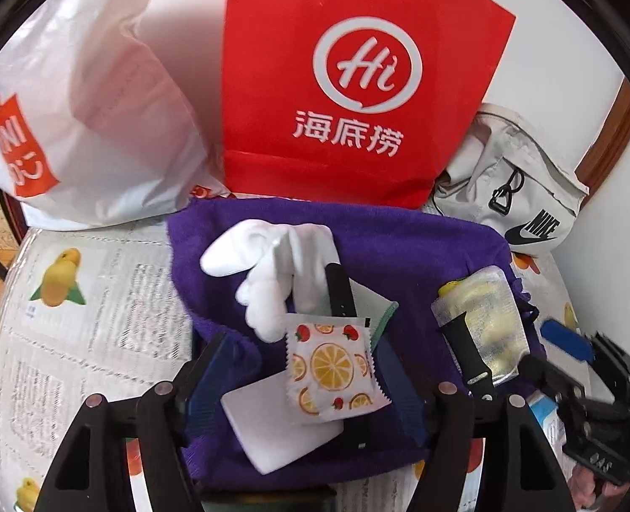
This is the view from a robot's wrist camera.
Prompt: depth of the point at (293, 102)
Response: about 185 millimeters

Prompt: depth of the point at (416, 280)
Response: about 242 millimeters

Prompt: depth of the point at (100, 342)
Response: about 142 millimeters

